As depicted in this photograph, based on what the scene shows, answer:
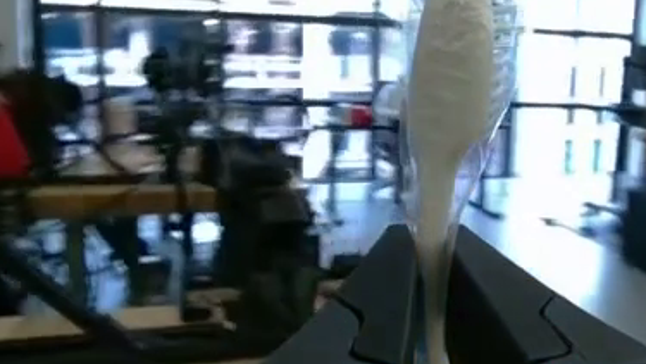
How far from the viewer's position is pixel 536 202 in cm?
445.6

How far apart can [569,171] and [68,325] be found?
15.830 feet

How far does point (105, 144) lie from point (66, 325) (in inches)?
62.35

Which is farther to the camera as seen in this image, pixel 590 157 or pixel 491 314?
pixel 590 157

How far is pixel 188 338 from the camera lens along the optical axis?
0.721 metres

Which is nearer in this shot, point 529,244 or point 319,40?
point 529,244

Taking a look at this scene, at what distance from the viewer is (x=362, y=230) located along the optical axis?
381.4 centimetres

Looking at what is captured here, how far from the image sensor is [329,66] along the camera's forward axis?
4.488 m

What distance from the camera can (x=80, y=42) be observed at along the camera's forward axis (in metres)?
3.703

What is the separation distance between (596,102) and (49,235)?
450.4 centimetres

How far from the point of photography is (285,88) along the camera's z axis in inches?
175.77

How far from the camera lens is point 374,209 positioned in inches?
167.93

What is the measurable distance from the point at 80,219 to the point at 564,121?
4.272 m

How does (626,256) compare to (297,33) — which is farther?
(297,33)

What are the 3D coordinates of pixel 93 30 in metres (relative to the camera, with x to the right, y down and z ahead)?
(-1.451, -0.975, 3.719)

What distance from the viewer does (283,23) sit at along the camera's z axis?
14.365ft

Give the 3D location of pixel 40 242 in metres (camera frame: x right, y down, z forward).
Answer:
(-0.794, 0.169, 1.689)
